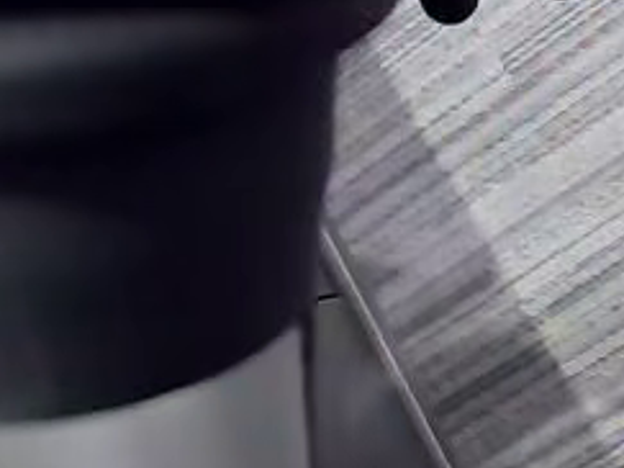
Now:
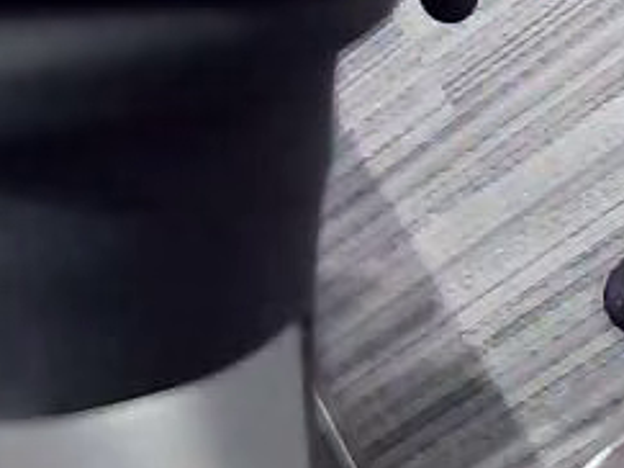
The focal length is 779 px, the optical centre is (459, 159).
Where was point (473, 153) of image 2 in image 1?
[531, 123]
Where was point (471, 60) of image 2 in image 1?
[529, 30]
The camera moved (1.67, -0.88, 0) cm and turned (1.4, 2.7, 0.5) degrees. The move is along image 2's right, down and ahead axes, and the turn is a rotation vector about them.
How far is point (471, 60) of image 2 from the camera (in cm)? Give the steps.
In image 1: (529, 30)
Lens distortion: small
Corrected for the turn = (529, 30) rotated by (-1.4, -2.7, -0.5) degrees = (491, 49)
Parallax in x = 491 - 471 = 20 px
Pixels from centre = 491 - 459 = 32 px
Depth = (focal length · move right - pixels from centre · move ahead) / parallax = (779 · 1.67 - 32 · 0) / 20 = (1300.93 - 0) / 20 = 1300.93 / 20 = 65.0 cm
